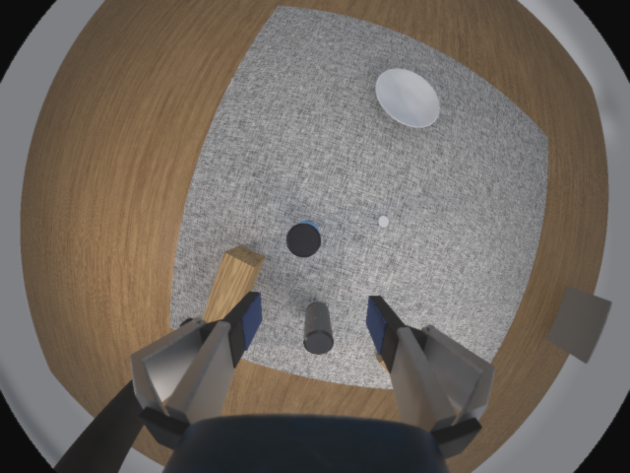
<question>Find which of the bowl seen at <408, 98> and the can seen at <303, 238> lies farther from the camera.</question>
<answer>the bowl</answer>
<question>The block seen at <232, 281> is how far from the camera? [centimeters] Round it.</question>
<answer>approx. 37 centimeters</answer>
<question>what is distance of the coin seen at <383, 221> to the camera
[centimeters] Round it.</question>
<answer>approx. 45 centimeters</answer>
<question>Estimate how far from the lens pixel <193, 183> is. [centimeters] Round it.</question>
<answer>approx. 44 centimeters</answer>
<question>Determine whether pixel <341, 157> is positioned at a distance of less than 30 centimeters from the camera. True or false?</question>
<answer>false</answer>
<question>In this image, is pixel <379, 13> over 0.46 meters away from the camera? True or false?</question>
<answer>true</answer>
